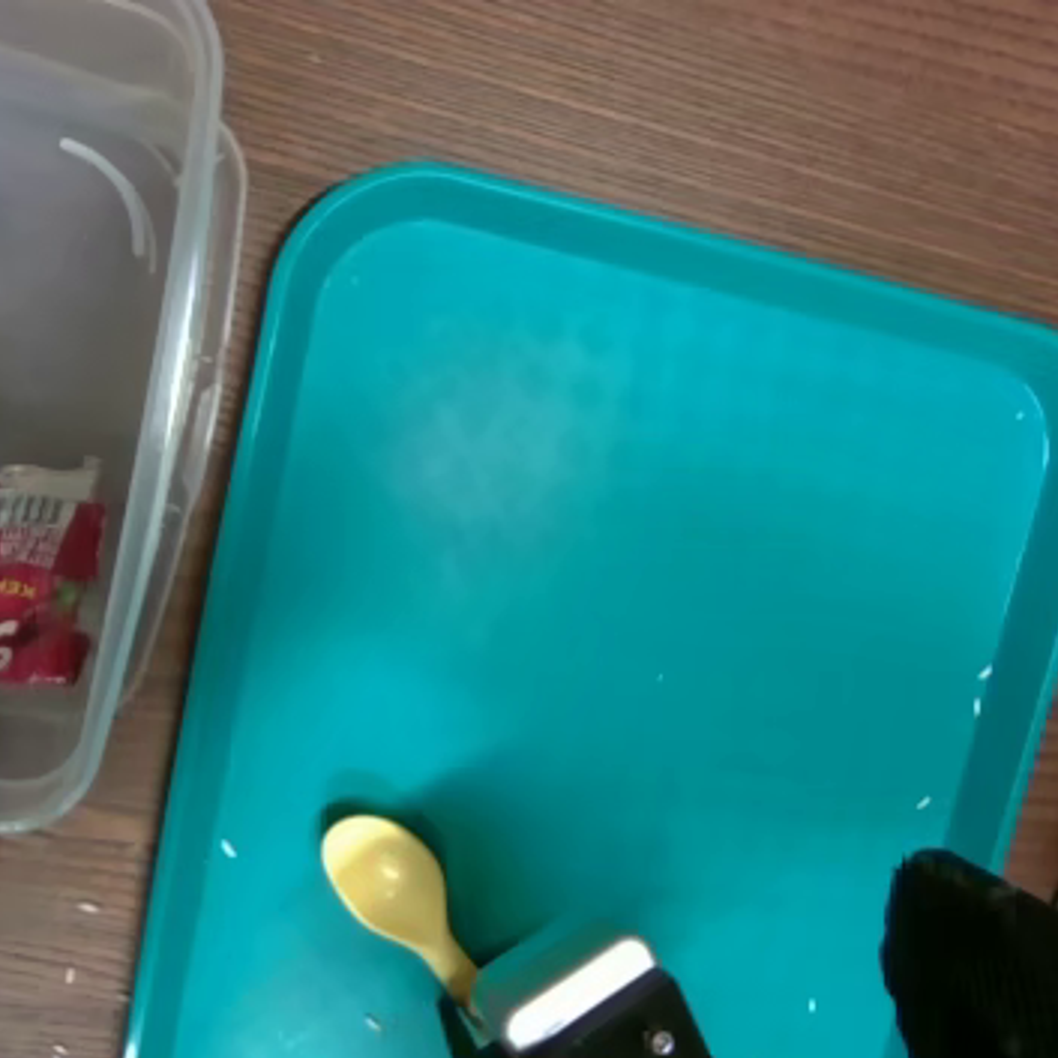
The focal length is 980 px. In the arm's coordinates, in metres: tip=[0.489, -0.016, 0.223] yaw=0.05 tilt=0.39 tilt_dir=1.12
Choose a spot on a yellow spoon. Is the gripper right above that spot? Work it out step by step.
Yellow spoon: pixel (379, 864)
Spot straight below the gripper: (288, 564)
Offset right in the picture ≈ 0.028 m
Offset up in the picture ≈ -0.100 m
Picture right, in the arm's axes = (cos(yaw), sin(yaw)) = (cos(0.05), sin(0.05)) = (0.999, 0.050)
Picture up, in the arm's axes = (-sin(yaw), cos(yaw)) = (-0.050, 0.999)
Move = offset right × picture right + offset up × picture up = 0.028 × (0.999, 0.050) + (-0.100) × (-0.050, 0.999) = (0.033, -0.099) m
Goal = tip + move = (0.489, -0.016) + (0.033, -0.099) = (0.522, -0.115) m
Distance to move = √(0.033² + (-0.099)²) = 0.104 m
Lined up (within 0.02 m)? 0.104 ≥ 0.02, so no
